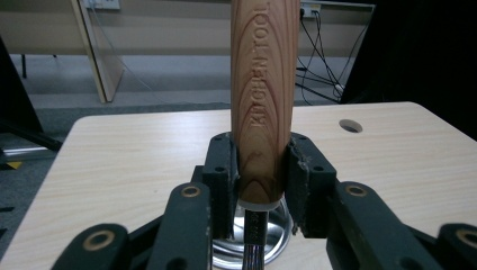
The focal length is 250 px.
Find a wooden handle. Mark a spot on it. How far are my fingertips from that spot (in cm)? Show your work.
Where the fingertips would meet: at (259, 151), depth ≈ 11.4 cm
Wooden handle: at (266, 19), depth ≈ 8.2 cm
Ahead = object depth - fingertip depth = 8.2 - 11.4 = -3.2 cm
Right of the fingertips ≈ 0.0 cm
Down from the fingertips ≈ -4.6 cm
Total distance = √(ahead² + right² + down²) = √((-3.2)² + 0.0² + (-4.6)²) = 5.6 cm
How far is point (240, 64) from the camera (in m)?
0.088
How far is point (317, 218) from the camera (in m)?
0.080
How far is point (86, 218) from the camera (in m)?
0.296
